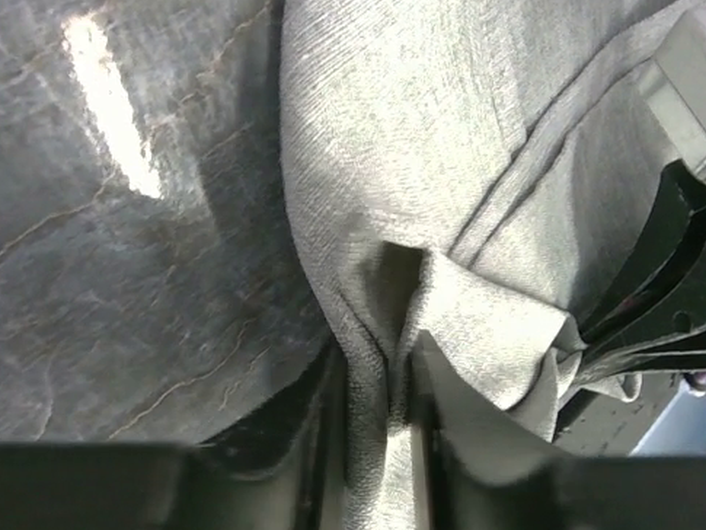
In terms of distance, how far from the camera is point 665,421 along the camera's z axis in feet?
1.584

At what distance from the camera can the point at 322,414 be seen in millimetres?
92

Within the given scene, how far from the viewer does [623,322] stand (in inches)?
9.08

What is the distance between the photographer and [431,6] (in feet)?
0.489

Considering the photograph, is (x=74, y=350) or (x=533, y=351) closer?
(x=74, y=350)

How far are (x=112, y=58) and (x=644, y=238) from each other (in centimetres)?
19.0

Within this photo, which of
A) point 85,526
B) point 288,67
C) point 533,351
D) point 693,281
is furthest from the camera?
point 533,351

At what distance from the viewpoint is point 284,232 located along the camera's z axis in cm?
14.7

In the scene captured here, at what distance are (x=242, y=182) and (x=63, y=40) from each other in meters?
0.045

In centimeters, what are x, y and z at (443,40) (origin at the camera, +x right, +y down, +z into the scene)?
(2.5, -6.2, 15.6)

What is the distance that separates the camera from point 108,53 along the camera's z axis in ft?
0.350

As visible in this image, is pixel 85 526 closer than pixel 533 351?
Yes

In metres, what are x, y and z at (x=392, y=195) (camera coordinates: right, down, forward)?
(0.011, -0.019, 0.158)

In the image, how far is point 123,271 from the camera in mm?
122

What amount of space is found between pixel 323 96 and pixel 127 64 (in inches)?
1.68

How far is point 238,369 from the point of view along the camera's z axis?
0.151m

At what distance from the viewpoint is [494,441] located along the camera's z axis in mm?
77

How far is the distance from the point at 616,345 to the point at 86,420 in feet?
0.651

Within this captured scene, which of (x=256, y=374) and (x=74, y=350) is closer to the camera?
(x=74, y=350)

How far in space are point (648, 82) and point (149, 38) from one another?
0.123 metres

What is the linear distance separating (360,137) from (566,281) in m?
0.136

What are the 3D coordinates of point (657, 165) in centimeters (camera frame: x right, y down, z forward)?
(14.2, -4.6, 25.7)

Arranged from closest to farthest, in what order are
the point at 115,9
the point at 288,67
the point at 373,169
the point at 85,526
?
the point at 85,526 → the point at 115,9 → the point at 288,67 → the point at 373,169
